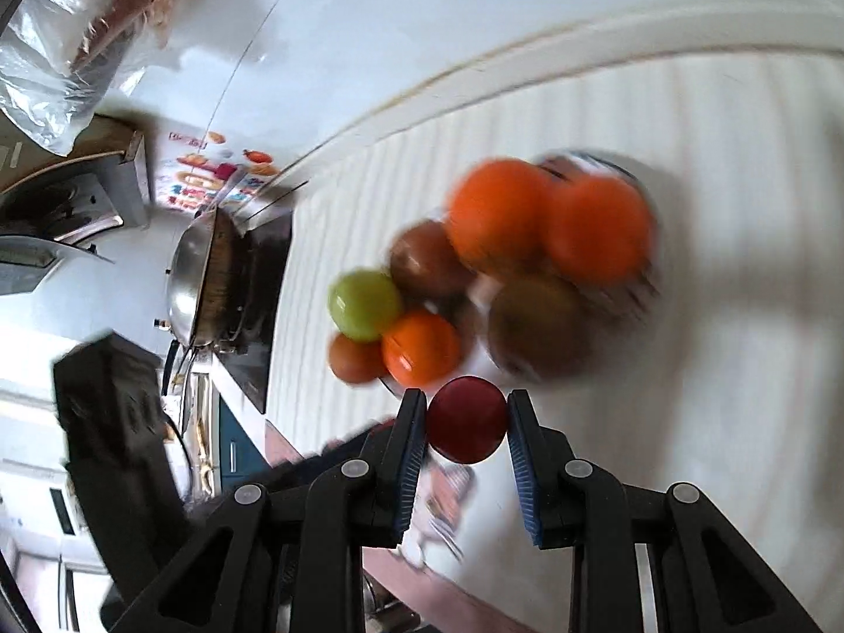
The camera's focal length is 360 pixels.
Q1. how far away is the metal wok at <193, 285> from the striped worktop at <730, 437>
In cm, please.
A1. 78.6 centimeters

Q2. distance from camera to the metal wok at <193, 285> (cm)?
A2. 54.5 centimeters

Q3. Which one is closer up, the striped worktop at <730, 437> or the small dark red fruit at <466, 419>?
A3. The small dark red fruit

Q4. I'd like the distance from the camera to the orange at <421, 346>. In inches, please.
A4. 10.4 inches

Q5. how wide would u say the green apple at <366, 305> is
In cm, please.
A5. 5.3 centimeters

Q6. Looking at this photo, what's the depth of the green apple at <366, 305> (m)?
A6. 0.253 meters

